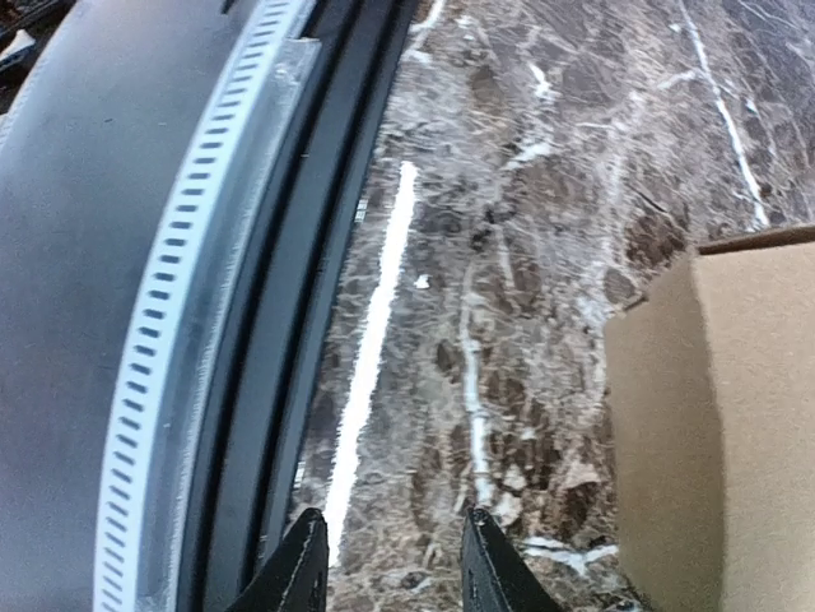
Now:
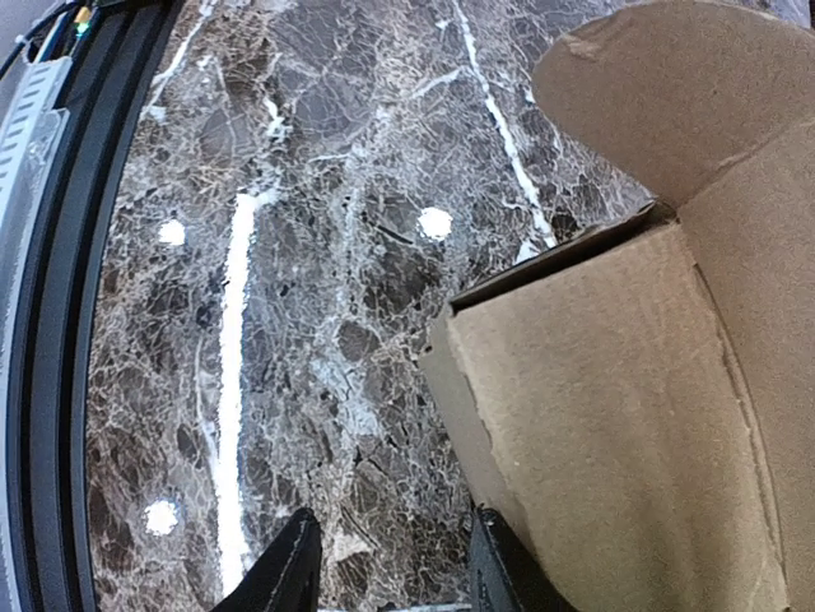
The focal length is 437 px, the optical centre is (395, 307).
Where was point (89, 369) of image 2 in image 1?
[342, 276]
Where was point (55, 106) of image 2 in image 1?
[302, 36]
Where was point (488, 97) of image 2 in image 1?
[718, 99]
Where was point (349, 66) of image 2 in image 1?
[602, 50]
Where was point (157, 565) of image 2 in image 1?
[378, 477]
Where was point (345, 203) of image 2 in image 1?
[610, 167]
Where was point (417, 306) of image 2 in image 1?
[667, 265]
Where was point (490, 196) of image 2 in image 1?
[724, 185]
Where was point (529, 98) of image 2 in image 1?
[750, 106]
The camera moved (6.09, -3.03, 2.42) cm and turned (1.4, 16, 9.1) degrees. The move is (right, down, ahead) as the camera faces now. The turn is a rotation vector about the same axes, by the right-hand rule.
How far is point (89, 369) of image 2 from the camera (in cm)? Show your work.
Same point in image 1: (342, 276)
Lens distortion: too large to triangulate
Depth ≈ 17.0 cm
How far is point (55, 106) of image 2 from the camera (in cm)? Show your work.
Same point in image 1: (302, 36)
Lens distortion: too large to triangulate
Depth ≈ 20.3 cm
